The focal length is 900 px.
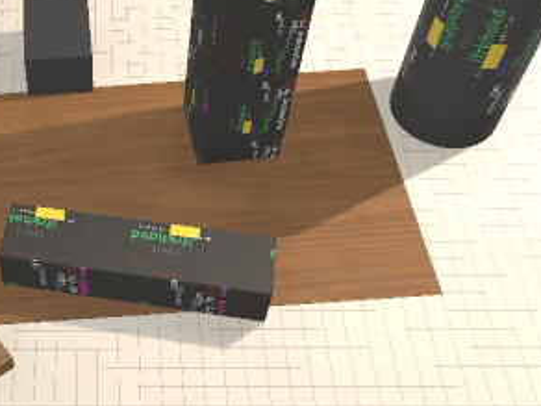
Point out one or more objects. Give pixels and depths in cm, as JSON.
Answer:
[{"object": "box", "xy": [138, 262], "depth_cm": 63.3}]

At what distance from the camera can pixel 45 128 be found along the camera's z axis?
2.439 ft

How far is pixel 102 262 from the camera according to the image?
629mm

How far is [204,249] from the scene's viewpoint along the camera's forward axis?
64.8cm

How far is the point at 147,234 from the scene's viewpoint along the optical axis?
648mm

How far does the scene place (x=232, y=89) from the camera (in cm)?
67.7

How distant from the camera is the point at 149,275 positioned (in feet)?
2.062

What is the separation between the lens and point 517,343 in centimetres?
68.8
